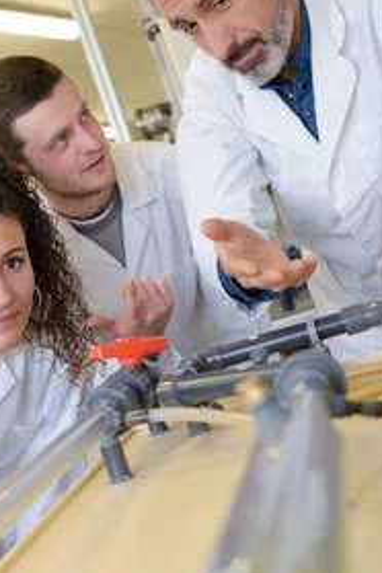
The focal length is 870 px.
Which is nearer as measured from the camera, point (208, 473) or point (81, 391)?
point (208, 473)

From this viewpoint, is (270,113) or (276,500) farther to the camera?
(270,113)

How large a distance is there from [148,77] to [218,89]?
590cm

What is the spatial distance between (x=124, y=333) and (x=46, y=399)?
0.17 m

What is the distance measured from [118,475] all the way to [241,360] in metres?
0.26

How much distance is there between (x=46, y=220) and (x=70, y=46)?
14.8 feet

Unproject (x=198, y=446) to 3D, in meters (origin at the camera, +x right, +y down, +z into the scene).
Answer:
(0.01, 0.18, 0.96)

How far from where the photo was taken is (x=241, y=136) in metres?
1.69

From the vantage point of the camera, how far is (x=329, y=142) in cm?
159

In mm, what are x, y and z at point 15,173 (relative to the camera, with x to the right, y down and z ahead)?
(-292, -187, 1463)

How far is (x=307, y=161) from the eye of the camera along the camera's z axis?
1.63 m

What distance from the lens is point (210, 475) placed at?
827 millimetres

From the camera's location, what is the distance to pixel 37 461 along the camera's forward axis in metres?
0.79

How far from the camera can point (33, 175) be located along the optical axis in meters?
1.69

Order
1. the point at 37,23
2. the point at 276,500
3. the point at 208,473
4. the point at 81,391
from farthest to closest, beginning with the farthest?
the point at 37,23 → the point at 81,391 → the point at 208,473 → the point at 276,500

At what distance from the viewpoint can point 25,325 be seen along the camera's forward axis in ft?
4.60

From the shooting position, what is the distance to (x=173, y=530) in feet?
2.31

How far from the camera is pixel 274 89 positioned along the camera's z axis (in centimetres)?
165

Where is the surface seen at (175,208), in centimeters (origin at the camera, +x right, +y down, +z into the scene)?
(-3, -17, 190)

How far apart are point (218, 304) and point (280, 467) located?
49.9 inches

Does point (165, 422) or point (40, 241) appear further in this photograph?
point (40, 241)

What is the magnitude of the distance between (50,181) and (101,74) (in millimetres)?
1541

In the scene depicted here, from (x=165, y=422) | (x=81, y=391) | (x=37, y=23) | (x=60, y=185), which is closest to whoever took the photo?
(x=165, y=422)
